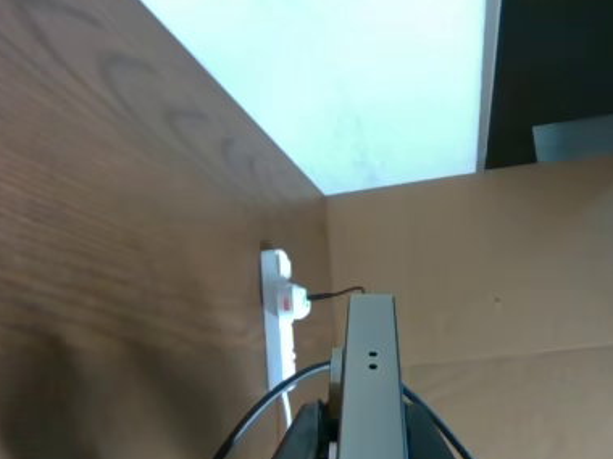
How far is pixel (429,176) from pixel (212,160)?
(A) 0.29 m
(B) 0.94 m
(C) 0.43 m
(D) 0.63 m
(D) 0.63 m
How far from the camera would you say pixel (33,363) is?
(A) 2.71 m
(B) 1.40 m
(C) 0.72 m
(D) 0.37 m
(D) 0.37 m
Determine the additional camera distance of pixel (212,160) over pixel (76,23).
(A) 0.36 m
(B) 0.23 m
(B) 0.23 m
